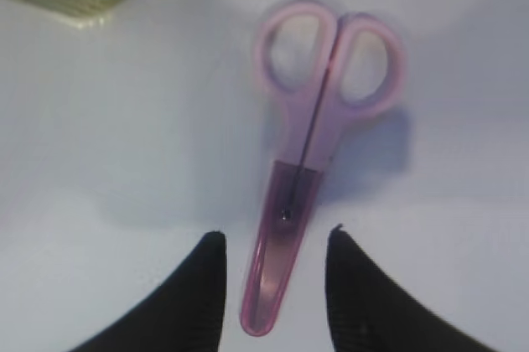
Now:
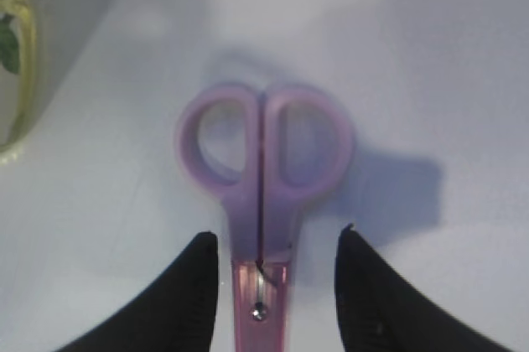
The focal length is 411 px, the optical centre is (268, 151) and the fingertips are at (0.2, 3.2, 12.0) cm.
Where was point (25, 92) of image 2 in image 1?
out of view
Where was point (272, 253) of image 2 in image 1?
[314, 160]
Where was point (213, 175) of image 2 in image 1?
[278, 82]
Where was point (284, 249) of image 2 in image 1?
[325, 159]
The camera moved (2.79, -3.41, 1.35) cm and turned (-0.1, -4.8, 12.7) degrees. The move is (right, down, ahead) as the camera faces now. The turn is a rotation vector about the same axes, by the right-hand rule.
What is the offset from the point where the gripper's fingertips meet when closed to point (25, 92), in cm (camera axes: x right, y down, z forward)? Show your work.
In image 1: out of view, so can't triangulate
Depth by eye ≈ 12.2 cm
Right of the camera = (x - centre x) * depth / focal length = (25 - 268) * 12.2 / 411 = -7.2 cm
Down from the camera = (y - centre y) * depth / focal length = (92 - 151) * 12.2 / 411 = -1.8 cm
From the fingertips = (right, down, depth) - fingertips = (-7.2, -1.8, 12.2) - (0.2, 3.2, 12.0) = (-7.4, -5.0, 0.2) cm
Would the fingertips close on that exact spot? no
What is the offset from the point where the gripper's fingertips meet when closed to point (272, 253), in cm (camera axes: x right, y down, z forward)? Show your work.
In image 1: (314, 160)
Lens distortion: small
Corrected for the turn = (314, 160) rotated by (0.1, 4.8, -12.7) degrees = (350, 145)
Shift in y = 145 - 253 = -108 px
Pixels from centre = 145 - 151 = -6 px
Depth = (focal length * move down - pixels from centre * move ahead) / shift = (411 * (-3.41) - (-6) * 1.35) / (-108) = (-1401.51 - (-8.1)) / (-108) = -1393.41 / (-108) = 12.9 cm
Right of the camera = (x - centre x) * depth / focal length = (272 - 268) * 12.9 / 411 = 0.1 cm
Down from the camera = (y - centre y) * depth / focal length = (253 - 151) * 12.9 / 411 = 3.2 cm
From the fingertips = (right, down, depth) - fingertips = (0.1, 3.2, 12.9) - (0.2, 3.2, 12.0) = (-0.1, 0.0, 0.9) cm
Would the fingertips close on that exact spot? maybe
